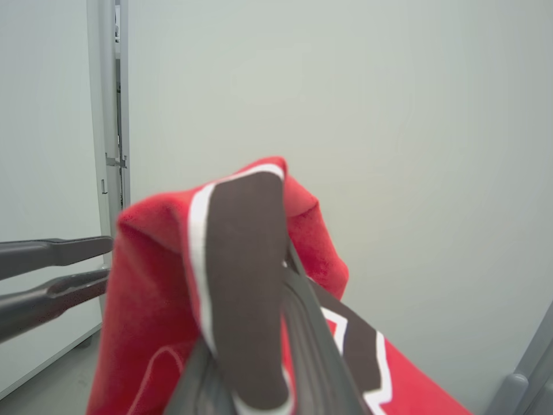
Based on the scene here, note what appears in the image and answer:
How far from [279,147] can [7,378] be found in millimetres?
722

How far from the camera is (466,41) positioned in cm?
45.3

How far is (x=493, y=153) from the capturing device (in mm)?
492

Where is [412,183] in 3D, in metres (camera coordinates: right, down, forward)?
(0.251, -0.045, 0.543)

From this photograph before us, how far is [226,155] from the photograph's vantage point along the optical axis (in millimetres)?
639

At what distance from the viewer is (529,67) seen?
0.440m

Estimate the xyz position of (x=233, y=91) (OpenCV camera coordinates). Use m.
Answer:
(-0.091, -0.244, 0.589)

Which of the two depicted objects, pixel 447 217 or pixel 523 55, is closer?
pixel 523 55

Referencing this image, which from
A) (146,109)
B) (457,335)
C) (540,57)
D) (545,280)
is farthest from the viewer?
(146,109)

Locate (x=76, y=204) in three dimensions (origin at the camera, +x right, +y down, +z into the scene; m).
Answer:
(-0.432, -0.007, 0.576)

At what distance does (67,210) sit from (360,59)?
0.648 metres

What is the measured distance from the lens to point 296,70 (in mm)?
541

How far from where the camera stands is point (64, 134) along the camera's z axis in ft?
1.697

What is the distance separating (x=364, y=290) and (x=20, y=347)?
724mm

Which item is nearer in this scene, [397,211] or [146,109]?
[397,211]

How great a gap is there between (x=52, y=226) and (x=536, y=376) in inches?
39.38

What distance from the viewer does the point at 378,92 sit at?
513 mm

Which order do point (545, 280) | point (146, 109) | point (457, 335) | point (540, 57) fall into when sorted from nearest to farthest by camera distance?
1. point (540, 57)
2. point (545, 280)
3. point (457, 335)
4. point (146, 109)

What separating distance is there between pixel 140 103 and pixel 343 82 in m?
0.477

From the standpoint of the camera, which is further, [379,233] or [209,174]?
[209,174]

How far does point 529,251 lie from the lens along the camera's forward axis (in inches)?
20.23

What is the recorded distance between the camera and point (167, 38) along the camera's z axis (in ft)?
1.952

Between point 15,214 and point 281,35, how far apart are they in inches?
23.22
